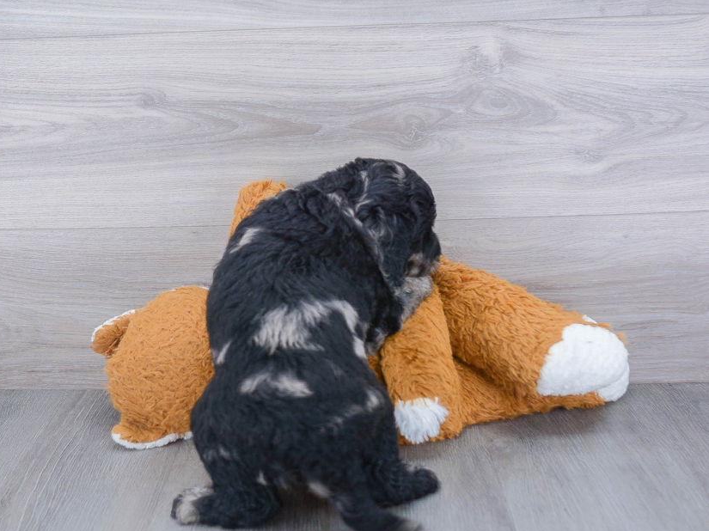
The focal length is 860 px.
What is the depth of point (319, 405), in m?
0.59
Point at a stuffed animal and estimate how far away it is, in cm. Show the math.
Position in the image: (414, 365)
Endpoints: (92, 348), (625, 352)
Apparent size = √((625 − 92)² + (352 − 348)²) = 533 px
True size ≈ 45.9 cm
Depth = focal length × true size / apparent size = 860 × 45.9 / 533 = 74.1 cm
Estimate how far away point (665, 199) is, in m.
0.78
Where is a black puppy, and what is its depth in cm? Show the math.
Position in the image: (313, 350)
Endpoints: (271, 517), (359, 159)
Apparent size = √((359 − 271)² + (517 − 159)²) = 369 px
True size ≈ 27.1 cm
Depth = focal length × true size / apparent size = 860 × 27.1 / 369 = 63.2 cm
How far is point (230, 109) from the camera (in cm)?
80.4
